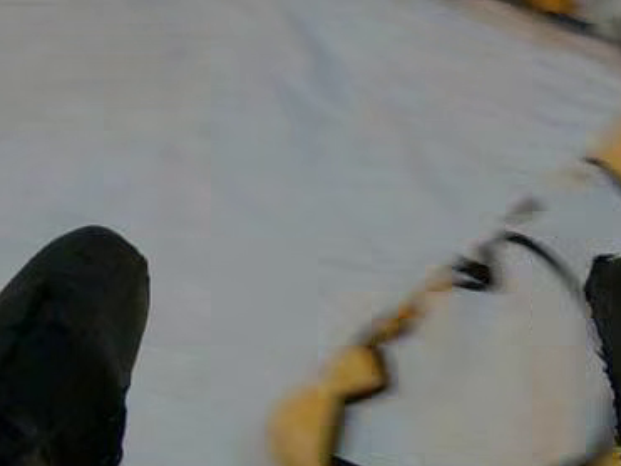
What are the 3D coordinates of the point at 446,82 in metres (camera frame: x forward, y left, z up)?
(0.408, -0.082, 0.091)

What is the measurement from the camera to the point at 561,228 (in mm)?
288

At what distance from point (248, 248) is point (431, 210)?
9.0cm

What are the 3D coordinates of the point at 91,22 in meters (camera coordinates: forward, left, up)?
(0.500, 0.164, 0.156)

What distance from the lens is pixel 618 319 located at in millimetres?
96

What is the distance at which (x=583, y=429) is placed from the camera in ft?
0.754

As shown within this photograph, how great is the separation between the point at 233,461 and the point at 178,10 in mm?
358

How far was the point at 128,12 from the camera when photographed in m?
0.506

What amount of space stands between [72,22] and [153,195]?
0.220m

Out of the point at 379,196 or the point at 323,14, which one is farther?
the point at 323,14

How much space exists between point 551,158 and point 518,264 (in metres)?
0.101

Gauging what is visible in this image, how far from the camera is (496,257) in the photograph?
27.8 cm

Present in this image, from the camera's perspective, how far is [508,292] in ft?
0.874

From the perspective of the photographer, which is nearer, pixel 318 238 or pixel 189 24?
pixel 318 238

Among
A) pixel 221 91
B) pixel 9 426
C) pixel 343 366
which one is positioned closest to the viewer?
pixel 9 426

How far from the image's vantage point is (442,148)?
36.6cm

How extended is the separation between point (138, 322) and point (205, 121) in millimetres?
316

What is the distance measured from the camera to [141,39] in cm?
47.5

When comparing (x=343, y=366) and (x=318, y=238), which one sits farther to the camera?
(x=318, y=238)

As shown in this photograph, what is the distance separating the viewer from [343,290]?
0.988 ft

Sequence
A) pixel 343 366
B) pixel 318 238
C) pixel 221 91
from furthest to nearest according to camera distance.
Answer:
pixel 221 91 → pixel 318 238 → pixel 343 366

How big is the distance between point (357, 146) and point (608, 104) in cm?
14.4

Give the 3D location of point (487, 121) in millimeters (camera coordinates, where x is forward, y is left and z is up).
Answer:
(378, -99, 62)
